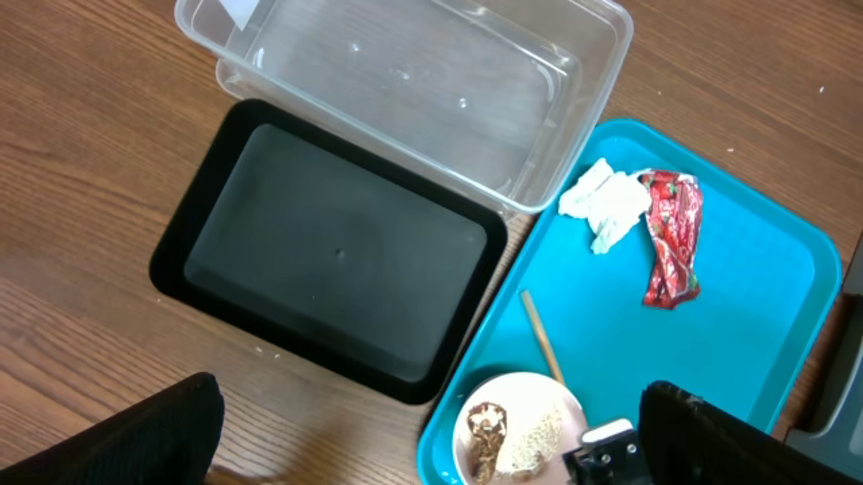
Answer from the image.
Measured sideways from the fingers, the position of the small white bowl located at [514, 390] is 7.5 cm to the right.
Measured left/right from the fingertips, the red wrapper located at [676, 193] sits 23.5 cm to the right.
From the fingertips, the distance to the black tray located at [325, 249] comes to 33.4 cm.
Measured along the approach axis, the fingertips are short of the red wrapper by 33.0 cm.
